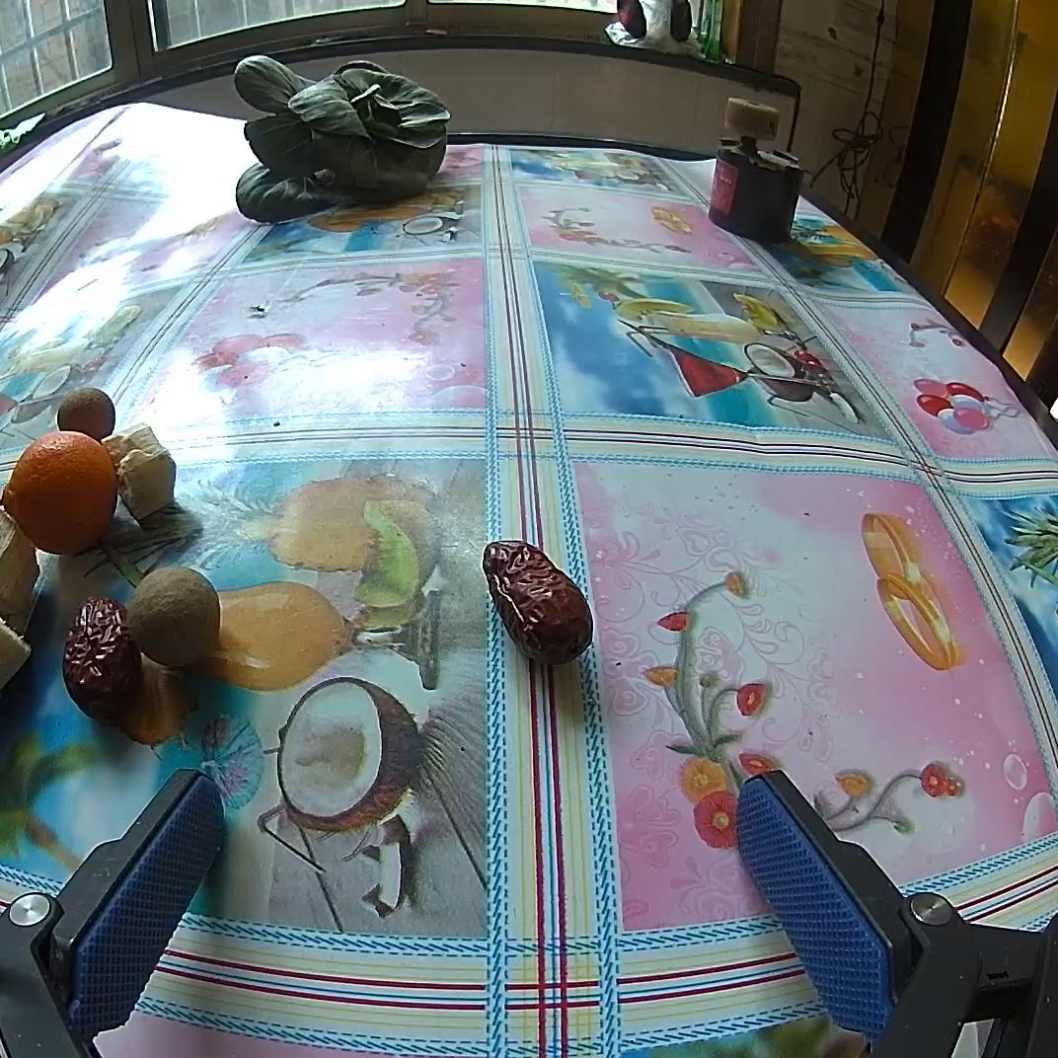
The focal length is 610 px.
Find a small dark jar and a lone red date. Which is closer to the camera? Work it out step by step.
Small dark jar: at (753, 184), depth ≈ 27.5 cm
Lone red date: at (536, 600), depth ≈ 12.2 cm
Compare the depths: 12.2 < 27.5
Closer to the camera: lone red date
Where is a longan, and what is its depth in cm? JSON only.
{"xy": [173, 603], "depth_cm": 11.9}
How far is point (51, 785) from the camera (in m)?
0.111
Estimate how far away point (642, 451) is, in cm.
17.1
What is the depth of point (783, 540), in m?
0.151
